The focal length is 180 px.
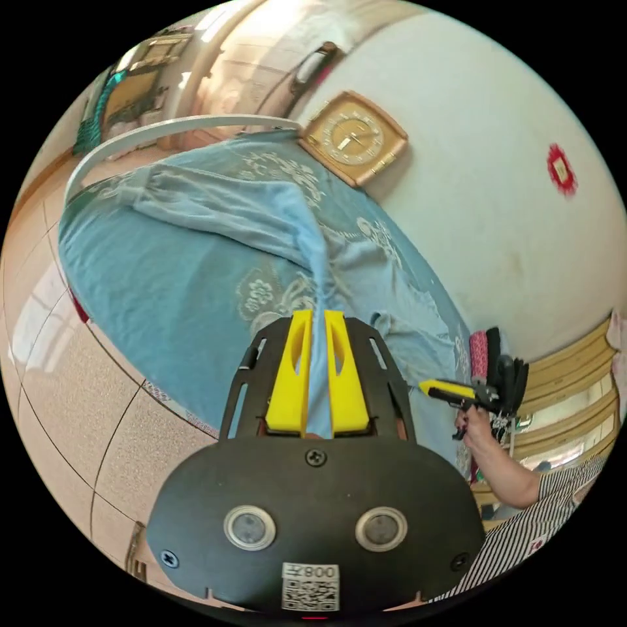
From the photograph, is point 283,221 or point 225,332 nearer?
point 225,332

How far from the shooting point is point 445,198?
709mm

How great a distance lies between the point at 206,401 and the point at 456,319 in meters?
1.405

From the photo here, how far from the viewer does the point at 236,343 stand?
0.255 meters

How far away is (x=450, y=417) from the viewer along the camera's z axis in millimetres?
532

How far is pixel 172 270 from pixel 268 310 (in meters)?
0.173

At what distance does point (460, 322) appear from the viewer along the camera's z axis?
3.578 feet

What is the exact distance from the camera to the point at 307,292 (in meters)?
0.374

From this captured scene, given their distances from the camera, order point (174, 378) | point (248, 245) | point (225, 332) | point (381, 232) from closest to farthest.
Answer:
point (174, 378) → point (225, 332) → point (248, 245) → point (381, 232)

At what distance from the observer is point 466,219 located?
727 millimetres

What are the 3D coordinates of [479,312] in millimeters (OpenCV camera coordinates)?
(1278, -54, 1089)

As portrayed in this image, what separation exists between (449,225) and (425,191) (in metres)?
0.239

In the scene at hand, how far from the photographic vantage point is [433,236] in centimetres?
88.9

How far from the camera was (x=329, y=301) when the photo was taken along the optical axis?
0.387 metres

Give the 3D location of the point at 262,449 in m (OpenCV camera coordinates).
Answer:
(-0.017, 0.042, 0.049)

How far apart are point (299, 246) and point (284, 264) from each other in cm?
6.5

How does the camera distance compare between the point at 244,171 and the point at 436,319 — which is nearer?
the point at 244,171

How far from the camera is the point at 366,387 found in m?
0.075

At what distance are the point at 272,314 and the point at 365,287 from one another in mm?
297

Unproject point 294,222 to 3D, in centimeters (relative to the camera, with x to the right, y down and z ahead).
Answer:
(-4.9, -22.6, 39.1)

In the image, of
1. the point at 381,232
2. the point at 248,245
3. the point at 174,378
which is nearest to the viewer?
the point at 174,378

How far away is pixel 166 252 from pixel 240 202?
0.671ft

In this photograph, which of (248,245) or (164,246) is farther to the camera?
(248,245)
